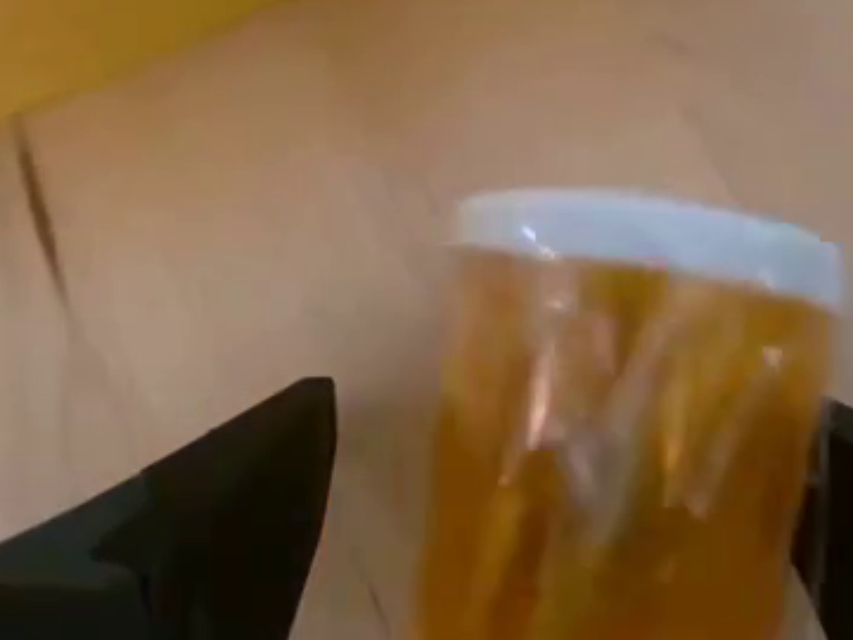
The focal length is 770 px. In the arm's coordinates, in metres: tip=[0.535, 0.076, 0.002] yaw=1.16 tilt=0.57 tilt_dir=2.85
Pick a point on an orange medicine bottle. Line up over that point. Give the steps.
Orange medicine bottle: at (633, 408)
Where the gripper would land: (550, 421)
Gap right in the image ≈ 0.009 m
Gap up in the image ≈ 0.000 m
Image right, in the arm's axes = (cos(yaw), sin(yaw)) = (cos(1.16), sin(1.16)) = (0.399, 0.917)
Image up, in the arm's axes = (-sin(yaw), cos(yaw)) = (-0.917, 0.399)
Move = gap right · image right + gap up · image up = 0.009 · (0.399, 0.917) + 0.000 · (-0.917, 0.399) = (0.004, 0.008) m
Goal = tip + move = (0.535, 0.076) + (0.004, 0.008) = (0.539, 0.084) m
Length of the move = √(0.004² + 0.008²) = 0.009 m
Lined up to begin with (within 0.02 m)? 0.009 < 0.02, so yes
